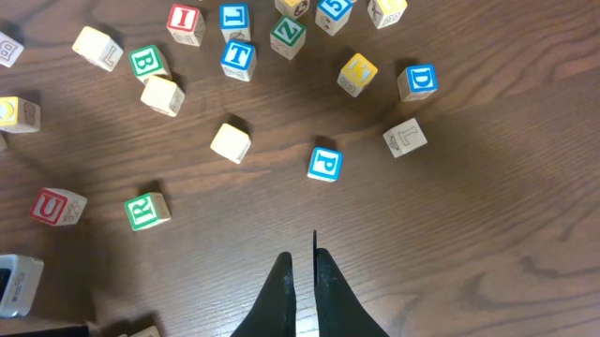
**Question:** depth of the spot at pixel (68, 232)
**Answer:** About 32.5 cm

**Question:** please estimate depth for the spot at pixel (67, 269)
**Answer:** About 31.9 cm

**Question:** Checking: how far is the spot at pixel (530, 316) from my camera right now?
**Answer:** About 33.4 cm

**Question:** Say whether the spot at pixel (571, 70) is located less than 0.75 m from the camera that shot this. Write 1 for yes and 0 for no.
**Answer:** 1

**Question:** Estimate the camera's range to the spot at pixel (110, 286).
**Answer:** About 31.9 cm

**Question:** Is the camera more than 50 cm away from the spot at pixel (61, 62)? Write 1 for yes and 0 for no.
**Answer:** 0

